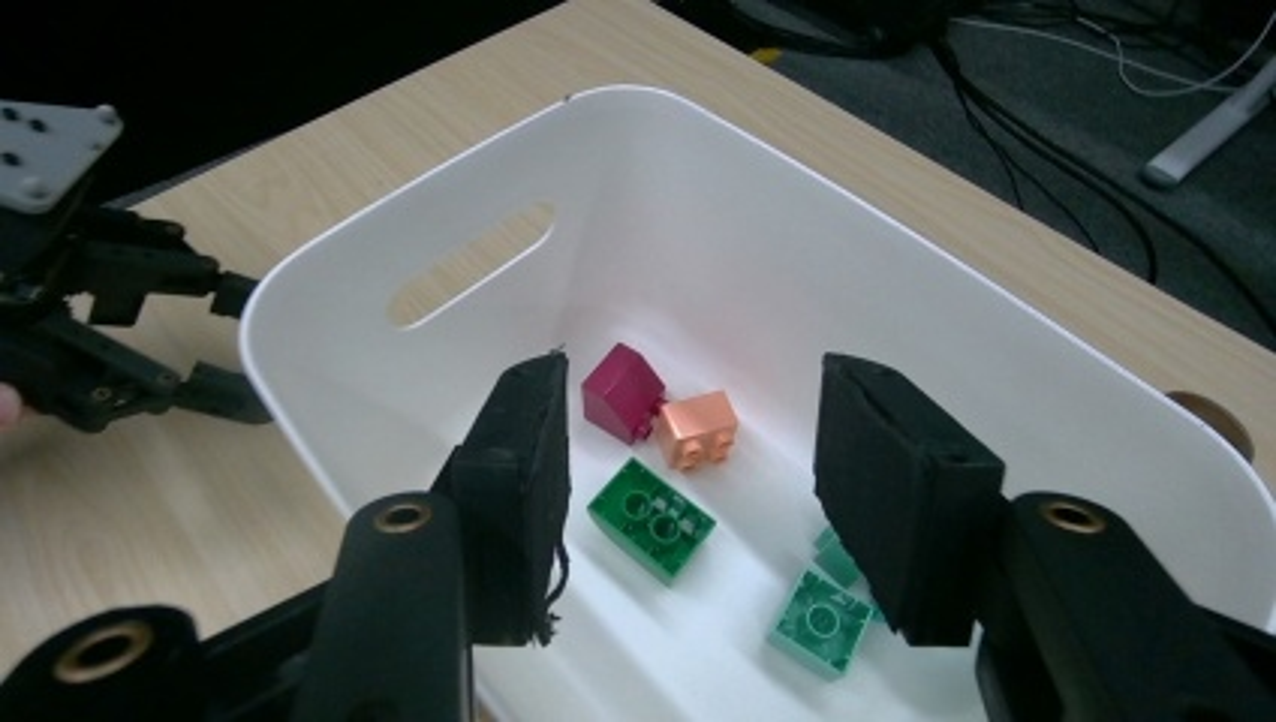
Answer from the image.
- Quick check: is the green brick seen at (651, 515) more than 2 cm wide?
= yes
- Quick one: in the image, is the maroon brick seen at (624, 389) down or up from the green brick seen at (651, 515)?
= up
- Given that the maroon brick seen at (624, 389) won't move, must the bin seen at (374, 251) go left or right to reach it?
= right
